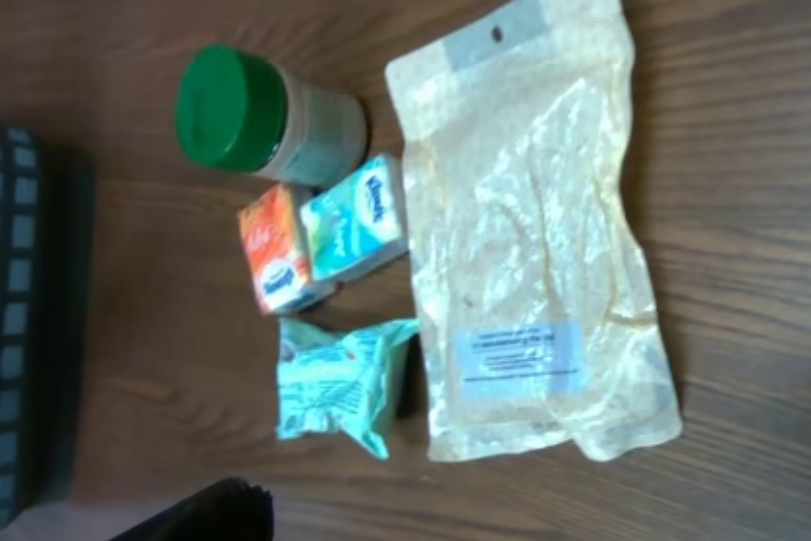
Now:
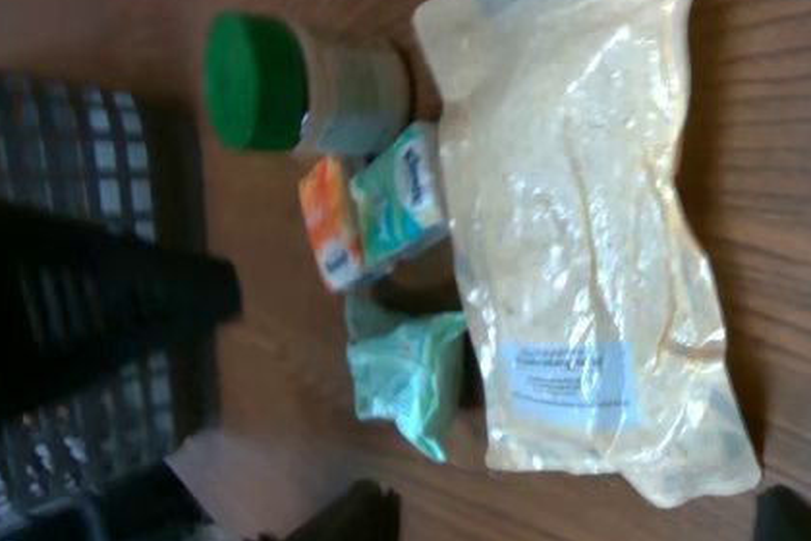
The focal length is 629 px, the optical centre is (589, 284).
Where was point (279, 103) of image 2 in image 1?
[260, 125]
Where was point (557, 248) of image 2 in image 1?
[516, 248]
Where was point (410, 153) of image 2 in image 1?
[372, 180]
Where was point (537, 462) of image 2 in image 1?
[479, 449]
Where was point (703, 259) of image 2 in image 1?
[639, 250]
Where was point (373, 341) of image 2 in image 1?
[314, 351]
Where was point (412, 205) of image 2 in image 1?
[373, 223]
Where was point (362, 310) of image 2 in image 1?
[299, 328]
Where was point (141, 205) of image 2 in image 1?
[22, 242]
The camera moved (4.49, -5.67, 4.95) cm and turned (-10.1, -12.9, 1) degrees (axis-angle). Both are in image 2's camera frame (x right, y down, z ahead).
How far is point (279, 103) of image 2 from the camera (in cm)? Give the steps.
In image 1: (260, 125)
Lens distortion: small
Corrected for the turn = (260, 125) rotated by (10.1, 12.9, -1) degrees = (407, 25)
Shift in x = 407 - 279 = 128 px
Pixels from centre = 407 - 589 = -182 px
Depth = (focal length * move right - pixels from centre * move ahead) / shift = (629 * 4.49 - (-182) * 4.95) / 128 = (2824.21 - (-900.9)) / 128 = 3725.11 / 128 = 29.1 cm
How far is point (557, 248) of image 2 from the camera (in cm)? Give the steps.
In image 1: (516, 248)
Lens distortion: small
Corrected for the turn = (516, 248) rotated by (10.1, 12.9, -1) degrees = (657, 134)
Shift in y = 134 - 248 = -114 px
Pixels from centre = 134 - 284 = -150 px
Depth = (focal length * move down - pixels from centre * move ahead) / shift = (629 * (-5.67) - (-150) * 4.95) / (-114) = (-3566.43 - (-742.5)) / (-114) = -2823.93 / (-114) = 24.8 cm
